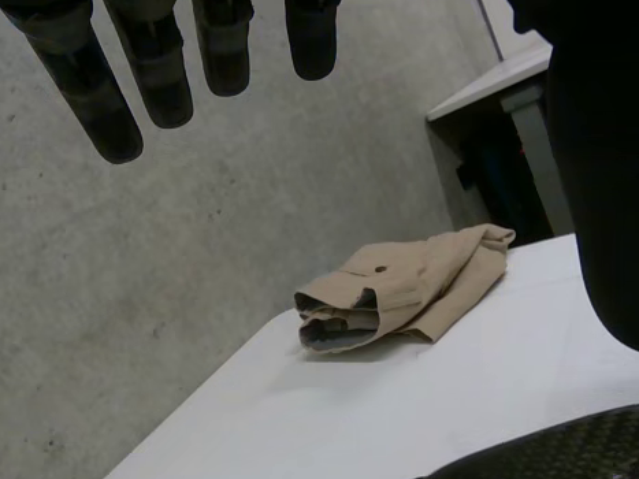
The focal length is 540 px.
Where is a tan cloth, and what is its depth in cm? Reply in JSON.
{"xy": [415, 288], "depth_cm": 58.4}
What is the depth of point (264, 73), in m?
1.109
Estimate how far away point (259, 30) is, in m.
1.129
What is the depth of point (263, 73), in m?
1.105
